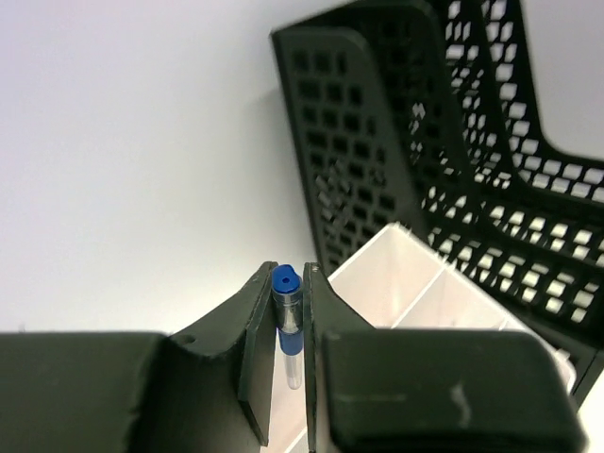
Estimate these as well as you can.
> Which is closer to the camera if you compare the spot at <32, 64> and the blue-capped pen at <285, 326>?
The blue-capped pen at <285, 326>.
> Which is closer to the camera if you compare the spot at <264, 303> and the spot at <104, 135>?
The spot at <264, 303>.
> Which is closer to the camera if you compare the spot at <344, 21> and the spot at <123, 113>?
The spot at <123, 113>.
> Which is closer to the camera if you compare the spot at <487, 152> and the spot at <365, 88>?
The spot at <365, 88>.
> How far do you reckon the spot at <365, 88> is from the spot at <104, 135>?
About 17.1 cm.
